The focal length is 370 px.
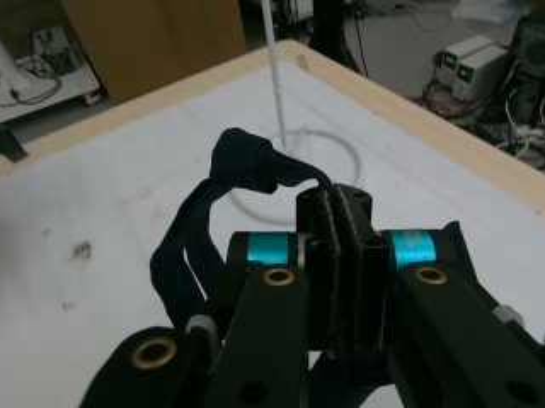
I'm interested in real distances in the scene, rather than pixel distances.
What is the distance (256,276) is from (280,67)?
51.5 cm

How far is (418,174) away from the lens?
1.157 ft

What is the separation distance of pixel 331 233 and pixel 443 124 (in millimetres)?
404

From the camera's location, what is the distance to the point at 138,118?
0.523m

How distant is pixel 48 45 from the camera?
2.032m

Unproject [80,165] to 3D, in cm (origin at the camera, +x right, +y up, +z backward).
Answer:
(-22.1, 4.4, -43.9)

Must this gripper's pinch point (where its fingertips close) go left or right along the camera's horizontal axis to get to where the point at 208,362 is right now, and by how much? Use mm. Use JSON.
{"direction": "left", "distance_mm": 26}

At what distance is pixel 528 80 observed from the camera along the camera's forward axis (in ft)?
4.110

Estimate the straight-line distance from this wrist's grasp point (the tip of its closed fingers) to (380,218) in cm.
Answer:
22.6

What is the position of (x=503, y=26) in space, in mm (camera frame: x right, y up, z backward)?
(1262, 973, -1940)

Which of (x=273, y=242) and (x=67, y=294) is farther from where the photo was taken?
(x=67, y=294)

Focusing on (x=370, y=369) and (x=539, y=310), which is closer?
(x=370, y=369)

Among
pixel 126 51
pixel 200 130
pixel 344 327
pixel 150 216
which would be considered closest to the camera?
pixel 344 327

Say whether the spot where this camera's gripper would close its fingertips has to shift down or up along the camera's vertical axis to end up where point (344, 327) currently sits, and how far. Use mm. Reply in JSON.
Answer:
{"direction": "down", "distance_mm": 22}

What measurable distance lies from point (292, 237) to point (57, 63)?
7.505 ft

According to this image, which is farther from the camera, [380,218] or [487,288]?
[380,218]

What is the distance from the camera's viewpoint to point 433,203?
326 mm

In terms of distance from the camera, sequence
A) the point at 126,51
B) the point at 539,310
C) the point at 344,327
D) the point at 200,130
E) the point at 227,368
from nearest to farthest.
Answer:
the point at 227,368, the point at 344,327, the point at 539,310, the point at 200,130, the point at 126,51

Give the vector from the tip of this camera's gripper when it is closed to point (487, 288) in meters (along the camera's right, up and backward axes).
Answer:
(0.144, -0.056, -0.152)

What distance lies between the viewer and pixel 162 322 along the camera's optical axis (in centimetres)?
28.5

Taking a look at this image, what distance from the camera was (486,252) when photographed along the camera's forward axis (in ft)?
0.930

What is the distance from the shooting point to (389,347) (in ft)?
0.260

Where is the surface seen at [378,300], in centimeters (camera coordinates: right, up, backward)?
(2.2, -2.0, -7.7)

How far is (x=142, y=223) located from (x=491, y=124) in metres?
1.415

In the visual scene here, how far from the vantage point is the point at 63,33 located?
2.103m

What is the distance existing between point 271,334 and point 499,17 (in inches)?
99.28

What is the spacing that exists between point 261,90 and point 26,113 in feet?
5.585
